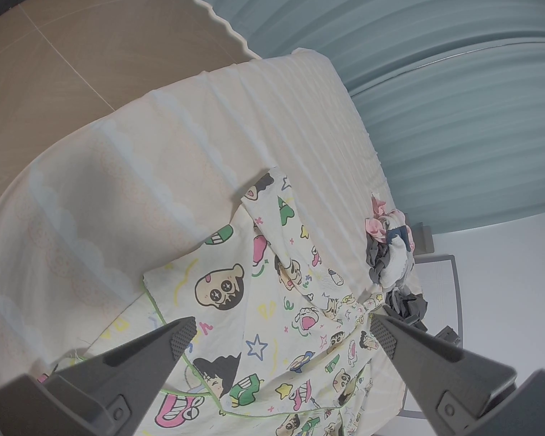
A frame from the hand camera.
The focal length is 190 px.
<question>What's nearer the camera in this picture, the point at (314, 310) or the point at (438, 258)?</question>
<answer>The point at (314, 310)</answer>
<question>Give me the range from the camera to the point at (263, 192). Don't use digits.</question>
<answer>Eight inches</answer>
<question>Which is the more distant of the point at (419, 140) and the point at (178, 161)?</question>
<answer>The point at (419, 140)</answer>
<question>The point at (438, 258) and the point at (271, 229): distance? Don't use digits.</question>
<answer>Eighty-one inches</answer>
